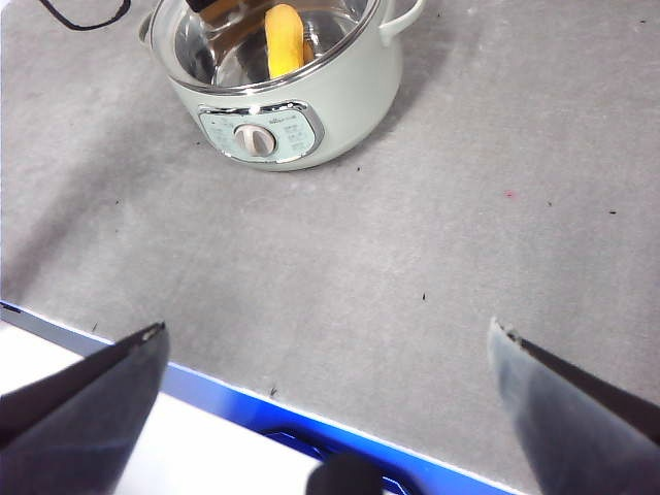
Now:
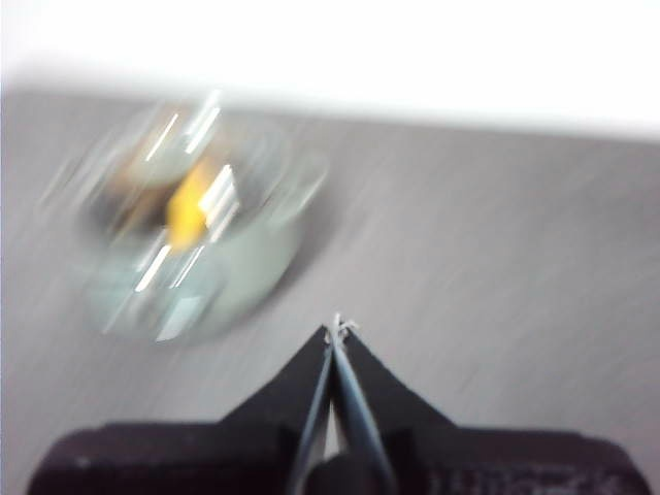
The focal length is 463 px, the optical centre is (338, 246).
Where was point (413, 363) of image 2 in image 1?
[539, 203]
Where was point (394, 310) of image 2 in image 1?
[518, 145]
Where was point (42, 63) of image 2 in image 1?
out of view
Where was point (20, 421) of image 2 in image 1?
[159, 265]
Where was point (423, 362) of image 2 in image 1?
[551, 202]
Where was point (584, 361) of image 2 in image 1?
out of view
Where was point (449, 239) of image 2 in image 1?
[591, 51]
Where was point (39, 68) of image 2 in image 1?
out of view
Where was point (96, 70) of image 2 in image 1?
out of view
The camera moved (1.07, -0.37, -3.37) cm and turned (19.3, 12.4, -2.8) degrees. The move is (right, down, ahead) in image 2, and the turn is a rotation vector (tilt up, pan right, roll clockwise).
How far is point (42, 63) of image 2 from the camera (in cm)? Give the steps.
Same point in image 1: out of view, so can't triangulate
Depth by eye ≈ 101.3 cm
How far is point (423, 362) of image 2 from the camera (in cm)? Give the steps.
Same point in image 1: (551, 202)
Lens distortion: small
Corrected for the turn = (551, 202) rotated by (-19.3, -12.4, 2.8) degrees = (440, 366)
Parallax in x = 440 − 423 = 17 px
Pixels from centre = 440 − 338 = 102 px
Depth = (focal length × move right − pixels from centre × move ahead) / parallax = (463 × 1.07 − 102 × (-3.37)) / 17 = (495.41 − (-343.74)) / 17 = 839.15 / 17 = 49.4 cm
